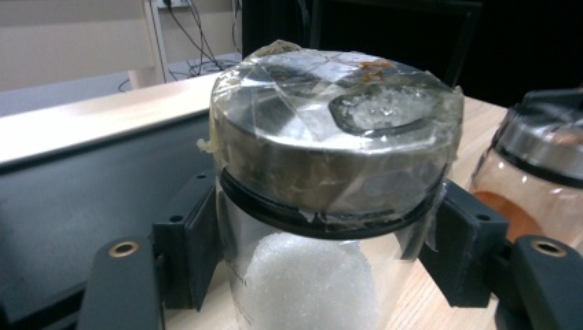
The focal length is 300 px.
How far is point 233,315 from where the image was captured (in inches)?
7.38

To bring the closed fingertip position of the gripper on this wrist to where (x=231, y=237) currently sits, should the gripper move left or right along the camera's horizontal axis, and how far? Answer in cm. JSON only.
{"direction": "left", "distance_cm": 2.7}

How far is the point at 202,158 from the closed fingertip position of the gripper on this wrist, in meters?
0.234

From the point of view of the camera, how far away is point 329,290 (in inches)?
3.03

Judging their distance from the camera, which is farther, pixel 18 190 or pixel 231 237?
pixel 18 190

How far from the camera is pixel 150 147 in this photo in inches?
13.28

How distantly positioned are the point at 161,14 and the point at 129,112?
1.286 m

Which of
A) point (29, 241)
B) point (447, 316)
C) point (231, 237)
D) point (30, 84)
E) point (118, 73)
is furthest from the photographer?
point (118, 73)

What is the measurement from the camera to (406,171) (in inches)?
2.51

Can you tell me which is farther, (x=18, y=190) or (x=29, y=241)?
(x=18, y=190)

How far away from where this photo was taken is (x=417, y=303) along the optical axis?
19.9 cm

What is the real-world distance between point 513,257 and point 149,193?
274 mm

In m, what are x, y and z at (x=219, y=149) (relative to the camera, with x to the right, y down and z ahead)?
(-0.018, -0.004, 0.076)

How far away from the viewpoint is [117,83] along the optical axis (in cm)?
149.8

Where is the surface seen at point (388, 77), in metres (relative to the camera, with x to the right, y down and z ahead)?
(0.029, -0.025, 0.087)

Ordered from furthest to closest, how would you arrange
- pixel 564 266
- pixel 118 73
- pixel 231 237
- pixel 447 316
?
pixel 118 73 → pixel 447 316 → pixel 231 237 → pixel 564 266

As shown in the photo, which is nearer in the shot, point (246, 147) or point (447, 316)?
point (246, 147)

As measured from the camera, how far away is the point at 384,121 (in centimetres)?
6.8

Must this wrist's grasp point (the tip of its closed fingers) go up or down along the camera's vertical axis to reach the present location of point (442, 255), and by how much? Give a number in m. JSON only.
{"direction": "down", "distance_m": 0.020}

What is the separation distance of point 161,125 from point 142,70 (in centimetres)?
138.2

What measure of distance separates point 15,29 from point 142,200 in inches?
55.00

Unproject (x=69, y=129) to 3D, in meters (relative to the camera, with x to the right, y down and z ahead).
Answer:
(-0.286, -0.045, 0.383)

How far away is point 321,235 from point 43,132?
0.444 m

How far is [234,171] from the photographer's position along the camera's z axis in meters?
0.072

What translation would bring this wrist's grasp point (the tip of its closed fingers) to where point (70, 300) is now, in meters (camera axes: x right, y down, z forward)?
(-0.150, 0.080, 0.075)

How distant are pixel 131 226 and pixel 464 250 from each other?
240 millimetres

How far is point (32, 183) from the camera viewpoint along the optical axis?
281 millimetres
